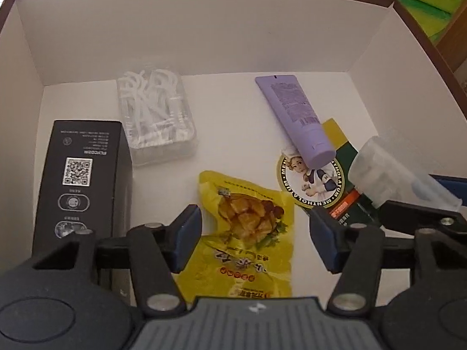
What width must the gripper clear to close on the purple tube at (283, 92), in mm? About 32 mm across.
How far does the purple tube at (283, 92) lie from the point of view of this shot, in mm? 302 mm or so.
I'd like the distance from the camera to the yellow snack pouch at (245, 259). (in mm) I'd estimate 210 mm.
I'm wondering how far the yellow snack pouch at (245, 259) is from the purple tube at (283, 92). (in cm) 16.1 cm
